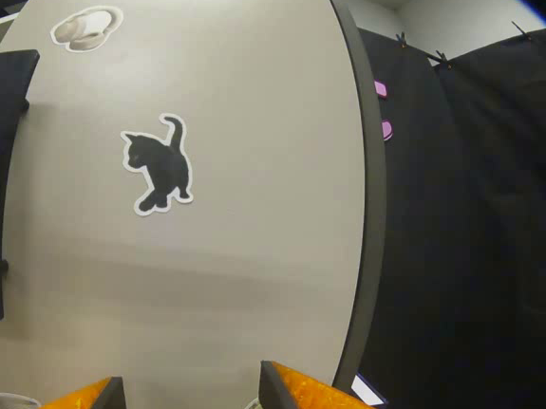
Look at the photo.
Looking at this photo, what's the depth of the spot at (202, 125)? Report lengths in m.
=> 0.156
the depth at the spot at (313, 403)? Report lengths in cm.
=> 9.7
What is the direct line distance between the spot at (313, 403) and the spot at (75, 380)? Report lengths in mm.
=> 128
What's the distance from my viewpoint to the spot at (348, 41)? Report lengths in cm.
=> 21.7
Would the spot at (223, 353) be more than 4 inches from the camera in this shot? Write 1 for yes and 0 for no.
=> 1
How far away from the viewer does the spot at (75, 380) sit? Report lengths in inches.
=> 4.4
